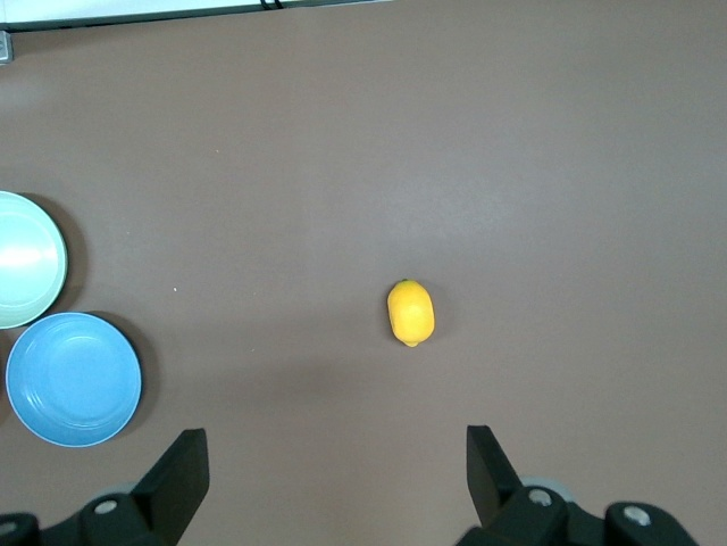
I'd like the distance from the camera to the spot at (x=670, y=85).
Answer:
612 millimeters
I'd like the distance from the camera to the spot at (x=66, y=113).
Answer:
638 millimeters
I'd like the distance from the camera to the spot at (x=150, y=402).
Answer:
659 millimeters
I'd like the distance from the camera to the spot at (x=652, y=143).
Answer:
617 millimeters
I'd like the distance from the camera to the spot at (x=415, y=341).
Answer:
597 millimeters
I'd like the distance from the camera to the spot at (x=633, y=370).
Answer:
636 millimeters
